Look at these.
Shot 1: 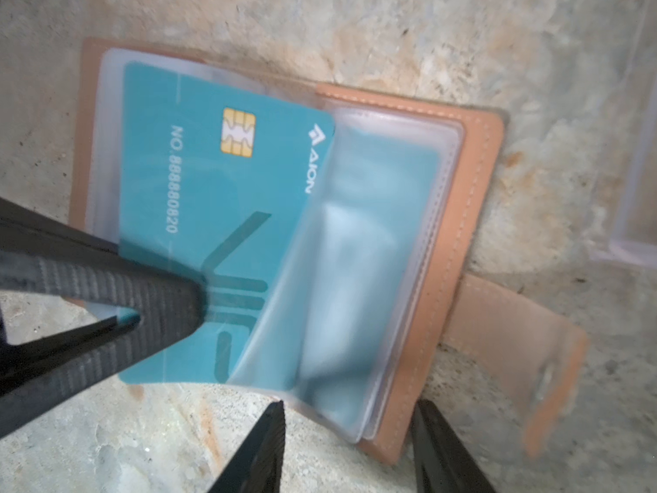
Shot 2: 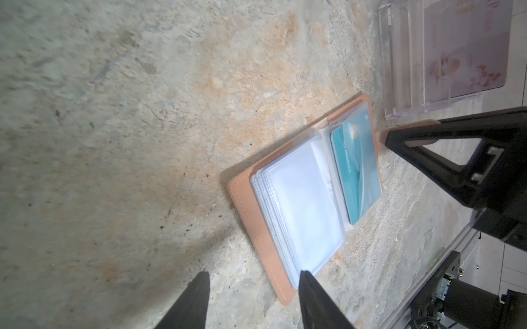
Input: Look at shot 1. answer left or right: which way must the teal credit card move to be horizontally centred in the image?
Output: Right.
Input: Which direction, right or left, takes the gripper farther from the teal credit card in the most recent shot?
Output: Left.
